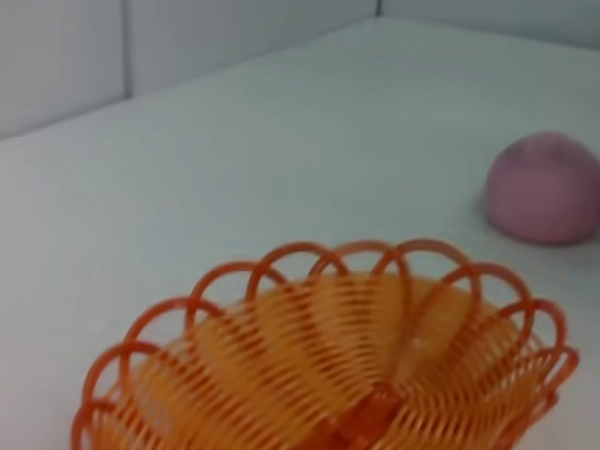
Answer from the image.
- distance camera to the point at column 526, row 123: 58.3 cm.
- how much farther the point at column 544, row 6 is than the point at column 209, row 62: 12.8 cm.
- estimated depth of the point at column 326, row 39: 76.3 cm.
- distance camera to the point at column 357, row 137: 54.3 cm.
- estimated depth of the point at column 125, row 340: 26.2 cm.
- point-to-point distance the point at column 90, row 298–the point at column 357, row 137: 23.9 cm.
